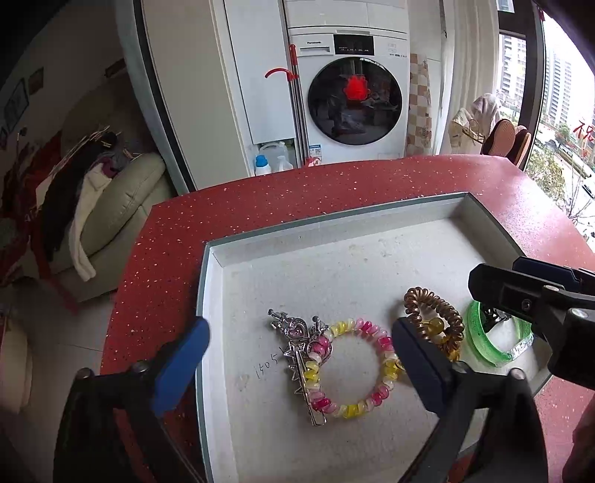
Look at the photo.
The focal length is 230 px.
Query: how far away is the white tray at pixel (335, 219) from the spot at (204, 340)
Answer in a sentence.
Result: They're about 14.9cm apart.
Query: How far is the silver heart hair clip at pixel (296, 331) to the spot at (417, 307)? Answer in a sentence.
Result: It comes to 8.9cm.
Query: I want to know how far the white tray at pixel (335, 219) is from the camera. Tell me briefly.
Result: Estimated at 20.3cm.
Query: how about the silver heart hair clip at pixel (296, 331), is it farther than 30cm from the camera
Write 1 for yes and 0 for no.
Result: 0
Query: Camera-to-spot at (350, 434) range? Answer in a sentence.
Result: Its depth is about 11.0cm.
